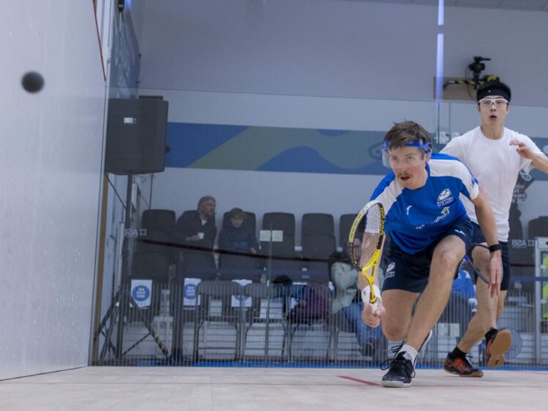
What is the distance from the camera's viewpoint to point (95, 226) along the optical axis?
12.6 ft

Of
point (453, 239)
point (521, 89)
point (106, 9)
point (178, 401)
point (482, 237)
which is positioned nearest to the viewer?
point (178, 401)

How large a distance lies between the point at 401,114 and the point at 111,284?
196 cm

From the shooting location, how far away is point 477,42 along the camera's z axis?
7.29m

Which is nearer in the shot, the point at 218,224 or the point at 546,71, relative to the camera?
the point at 218,224

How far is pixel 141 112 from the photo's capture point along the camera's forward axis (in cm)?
432

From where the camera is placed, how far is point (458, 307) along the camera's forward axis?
14.0 ft

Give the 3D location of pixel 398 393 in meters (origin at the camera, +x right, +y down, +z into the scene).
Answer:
(0.25, 0.37, 1.56)

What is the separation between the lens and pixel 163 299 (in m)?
4.04

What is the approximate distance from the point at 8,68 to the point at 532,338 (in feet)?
11.5

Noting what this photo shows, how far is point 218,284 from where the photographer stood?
417 centimetres

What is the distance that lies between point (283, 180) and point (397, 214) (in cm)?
227

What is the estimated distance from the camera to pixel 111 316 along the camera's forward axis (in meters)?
3.94

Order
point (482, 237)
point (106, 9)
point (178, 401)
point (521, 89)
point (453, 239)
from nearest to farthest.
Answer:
point (178, 401) < point (453, 239) < point (482, 237) < point (106, 9) < point (521, 89)

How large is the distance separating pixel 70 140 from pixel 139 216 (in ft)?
5.27

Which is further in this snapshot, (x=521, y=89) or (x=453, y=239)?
(x=521, y=89)

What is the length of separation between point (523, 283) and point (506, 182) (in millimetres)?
1939

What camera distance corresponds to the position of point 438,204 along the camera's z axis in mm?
2164

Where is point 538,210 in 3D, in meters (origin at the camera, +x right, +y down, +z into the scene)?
(1.53, 0.03, 4.52)

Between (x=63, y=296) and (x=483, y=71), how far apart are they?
5.43 m

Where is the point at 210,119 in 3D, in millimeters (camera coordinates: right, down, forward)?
(-365, -501, 4535)

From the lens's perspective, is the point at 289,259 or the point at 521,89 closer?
the point at 289,259

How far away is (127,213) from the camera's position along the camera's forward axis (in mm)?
4214
